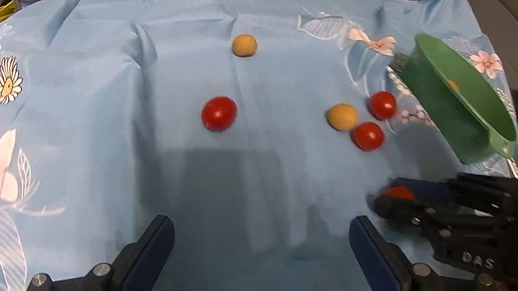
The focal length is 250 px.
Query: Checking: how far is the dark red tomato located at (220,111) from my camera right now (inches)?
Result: Around 7.1 in
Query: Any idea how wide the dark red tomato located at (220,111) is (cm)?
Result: Around 2.7 cm
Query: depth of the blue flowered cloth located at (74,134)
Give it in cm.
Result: Around 15.1 cm
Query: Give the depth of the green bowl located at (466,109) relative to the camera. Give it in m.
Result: Around 0.188 m
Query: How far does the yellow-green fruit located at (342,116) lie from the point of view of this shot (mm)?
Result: Around 212 mm
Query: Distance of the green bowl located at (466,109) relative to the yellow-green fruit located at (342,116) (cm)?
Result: Around 13.8 cm
